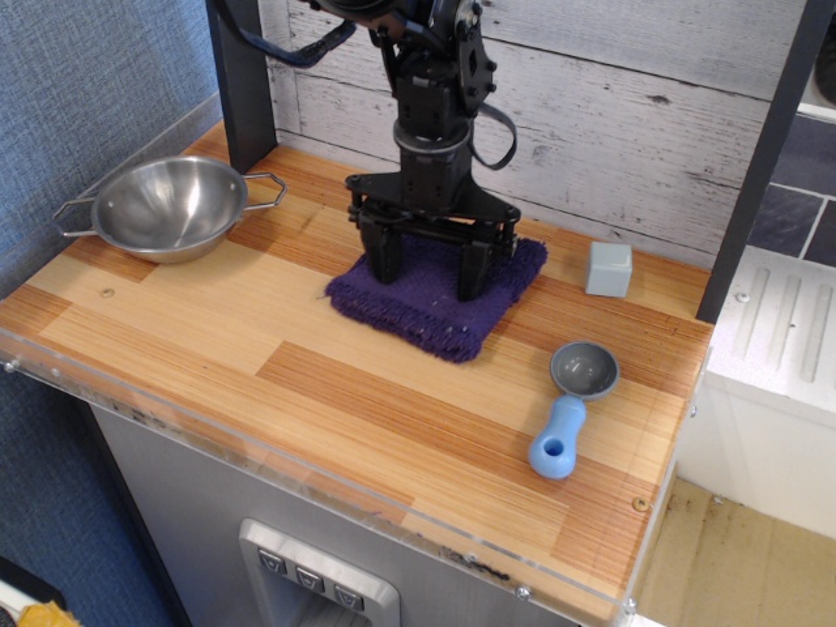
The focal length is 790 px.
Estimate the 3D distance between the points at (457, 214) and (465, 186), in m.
0.025
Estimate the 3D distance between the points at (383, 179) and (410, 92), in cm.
7.8
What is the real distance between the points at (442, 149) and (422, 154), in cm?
1.0
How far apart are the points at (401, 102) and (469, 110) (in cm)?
3.4
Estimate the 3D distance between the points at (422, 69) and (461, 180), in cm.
7.5
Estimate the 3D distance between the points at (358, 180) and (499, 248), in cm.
9.0
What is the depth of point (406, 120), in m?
0.403
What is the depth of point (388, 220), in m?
0.464
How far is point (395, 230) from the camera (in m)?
0.468
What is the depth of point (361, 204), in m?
0.466
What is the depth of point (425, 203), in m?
0.437
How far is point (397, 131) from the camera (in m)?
0.414
